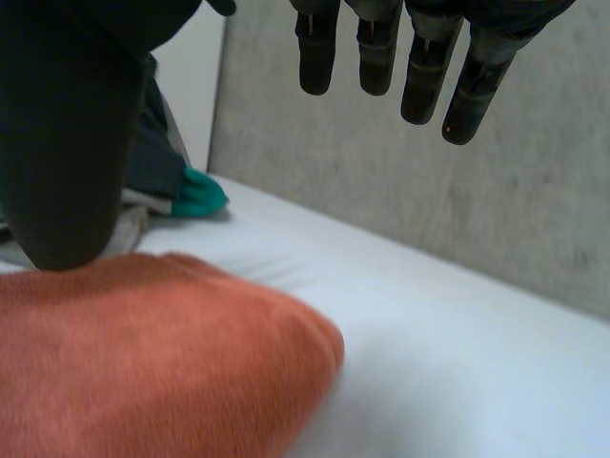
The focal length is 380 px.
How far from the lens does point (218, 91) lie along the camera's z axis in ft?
2.935

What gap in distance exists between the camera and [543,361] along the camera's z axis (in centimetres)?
36.3

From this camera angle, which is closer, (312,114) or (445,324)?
(445,324)

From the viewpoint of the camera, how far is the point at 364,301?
0.410 meters

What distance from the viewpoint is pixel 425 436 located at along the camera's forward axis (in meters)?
0.240

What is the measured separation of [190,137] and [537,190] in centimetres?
71.2

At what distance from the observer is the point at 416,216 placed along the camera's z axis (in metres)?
0.649

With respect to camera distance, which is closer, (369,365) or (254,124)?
(369,365)

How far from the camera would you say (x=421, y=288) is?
480mm

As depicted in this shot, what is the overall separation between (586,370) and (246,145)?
0.725 metres

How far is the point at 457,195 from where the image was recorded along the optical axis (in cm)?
60.3

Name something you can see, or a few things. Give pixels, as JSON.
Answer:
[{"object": "towel", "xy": [144, 363]}]

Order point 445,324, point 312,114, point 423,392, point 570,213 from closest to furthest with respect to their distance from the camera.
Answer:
point 423,392 → point 445,324 → point 570,213 → point 312,114

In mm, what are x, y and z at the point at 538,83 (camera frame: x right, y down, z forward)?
(331, -199, 519)

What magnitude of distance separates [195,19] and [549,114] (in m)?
0.711

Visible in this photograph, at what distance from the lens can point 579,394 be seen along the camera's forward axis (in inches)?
12.55

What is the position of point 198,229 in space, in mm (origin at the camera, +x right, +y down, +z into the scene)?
(-142, 5, 517)

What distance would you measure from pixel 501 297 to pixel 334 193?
0.351 m
